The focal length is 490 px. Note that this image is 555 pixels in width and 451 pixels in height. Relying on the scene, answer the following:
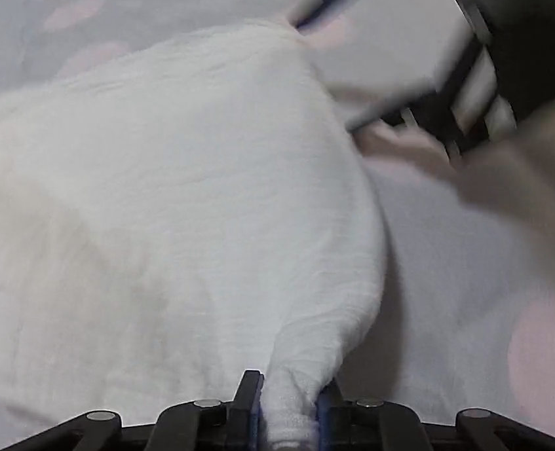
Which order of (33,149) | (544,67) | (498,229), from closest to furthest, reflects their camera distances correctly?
1. (544,67)
2. (498,229)
3. (33,149)

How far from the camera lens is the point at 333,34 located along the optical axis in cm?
34.4

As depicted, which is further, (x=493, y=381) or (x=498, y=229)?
(x=498, y=229)

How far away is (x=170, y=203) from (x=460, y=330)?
0.450 ft

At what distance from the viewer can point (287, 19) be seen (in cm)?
36.6

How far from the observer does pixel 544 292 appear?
0.646ft

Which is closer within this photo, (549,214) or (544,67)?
(544,67)

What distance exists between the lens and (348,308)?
0.486 ft

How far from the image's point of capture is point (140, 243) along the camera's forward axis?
20.6 centimetres

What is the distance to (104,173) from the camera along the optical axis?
9.52 inches

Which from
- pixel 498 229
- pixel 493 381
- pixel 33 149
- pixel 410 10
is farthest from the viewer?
pixel 410 10

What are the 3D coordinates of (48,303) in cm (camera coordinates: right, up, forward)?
(-9.8, -3.2, 19.1)

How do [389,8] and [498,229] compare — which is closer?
[498,229]

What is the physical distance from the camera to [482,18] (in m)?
0.166

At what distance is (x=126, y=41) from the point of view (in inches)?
15.31

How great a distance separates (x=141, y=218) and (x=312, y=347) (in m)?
0.112

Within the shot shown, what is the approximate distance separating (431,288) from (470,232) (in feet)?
0.123

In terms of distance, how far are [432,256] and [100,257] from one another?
0.486 ft

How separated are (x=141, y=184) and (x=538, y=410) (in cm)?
20.1

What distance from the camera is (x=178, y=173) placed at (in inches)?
8.79

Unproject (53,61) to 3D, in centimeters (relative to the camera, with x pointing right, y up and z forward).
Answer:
(-20.4, 15.3, 39.8)

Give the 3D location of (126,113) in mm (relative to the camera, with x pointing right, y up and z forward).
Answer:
(-85, 64, 262)

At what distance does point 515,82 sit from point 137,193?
168mm
